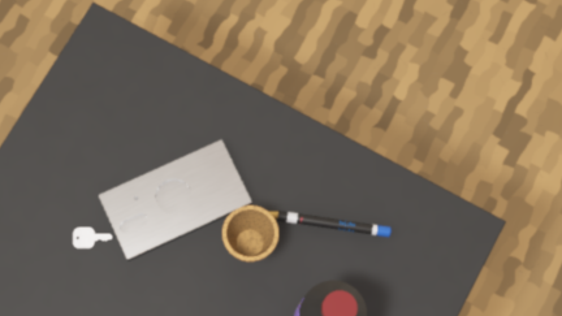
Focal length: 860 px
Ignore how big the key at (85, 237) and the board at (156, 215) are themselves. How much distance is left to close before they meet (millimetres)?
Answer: 5
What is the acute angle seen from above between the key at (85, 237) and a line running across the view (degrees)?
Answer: 2
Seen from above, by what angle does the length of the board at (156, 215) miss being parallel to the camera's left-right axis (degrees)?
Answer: 26
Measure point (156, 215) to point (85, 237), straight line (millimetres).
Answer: 81
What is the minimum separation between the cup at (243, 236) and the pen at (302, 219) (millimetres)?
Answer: 13
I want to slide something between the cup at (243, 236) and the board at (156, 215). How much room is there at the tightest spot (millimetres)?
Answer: 16
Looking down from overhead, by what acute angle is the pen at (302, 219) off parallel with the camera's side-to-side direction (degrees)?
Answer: 8
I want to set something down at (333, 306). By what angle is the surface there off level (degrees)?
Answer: 0
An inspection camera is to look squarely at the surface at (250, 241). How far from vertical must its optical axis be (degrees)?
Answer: 0
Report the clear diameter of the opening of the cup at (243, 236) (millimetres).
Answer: 48
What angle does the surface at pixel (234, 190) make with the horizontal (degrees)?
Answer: 0
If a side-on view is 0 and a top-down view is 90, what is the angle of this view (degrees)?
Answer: 74
